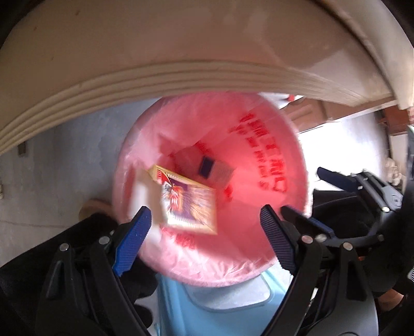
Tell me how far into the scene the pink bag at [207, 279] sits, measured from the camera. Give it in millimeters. 157 mm
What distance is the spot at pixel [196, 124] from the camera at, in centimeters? 23.6 cm
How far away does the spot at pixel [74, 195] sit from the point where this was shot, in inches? 13.3 in
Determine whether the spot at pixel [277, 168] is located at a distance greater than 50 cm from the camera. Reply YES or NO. NO
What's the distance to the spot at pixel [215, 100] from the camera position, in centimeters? 18.8 cm
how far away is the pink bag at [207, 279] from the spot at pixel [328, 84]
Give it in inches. 9.1 in
